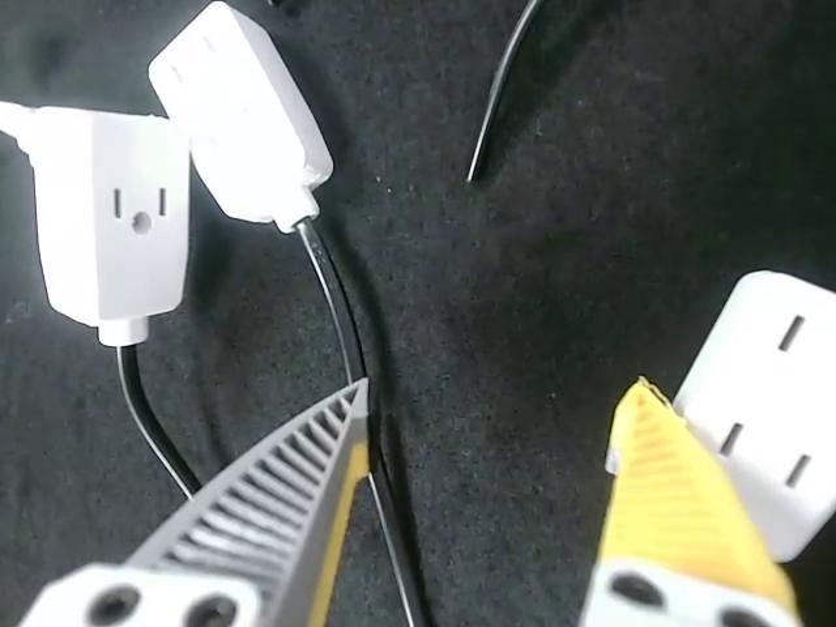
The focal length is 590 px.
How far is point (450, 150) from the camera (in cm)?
14.9
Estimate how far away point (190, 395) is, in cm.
17.9
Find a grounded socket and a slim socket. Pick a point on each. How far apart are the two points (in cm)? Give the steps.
Grounded socket: at (111, 229), depth ≈ 15.8 cm
Slim socket: at (242, 110), depth ≈ 15.5 cm
Difference across the image ≈ 4.7 cm
Depth difference = 15.8 − 15.5 = 0.3 cm
Straight-line distance = √(difference across the image² + depth difference²) = √(4.7² + 0.3²) = 4.7 cm
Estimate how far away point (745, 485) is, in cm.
11.1
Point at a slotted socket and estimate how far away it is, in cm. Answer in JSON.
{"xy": [771, 393], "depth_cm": 10.9}
